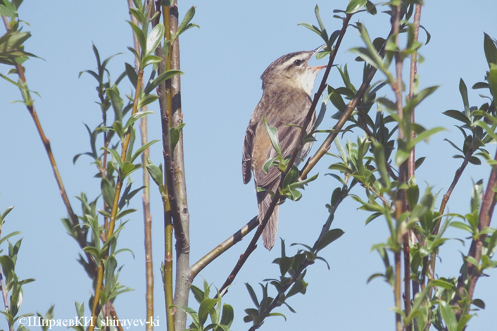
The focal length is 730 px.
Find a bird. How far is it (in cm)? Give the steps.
Location: (279, 115)
Endpoints: (264, 244), (295, 52)
Apparent span = √((295 − 264)² + (244 − 52)²) = 194 px
Actual span ≈ 10.7 cm
Depth = focal length × actual span ÷ apparent span = 730 × 10.7 ÷ 194 = 40.3 cm
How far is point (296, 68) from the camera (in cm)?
45.2
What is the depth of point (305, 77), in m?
0.449
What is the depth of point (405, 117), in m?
0.174
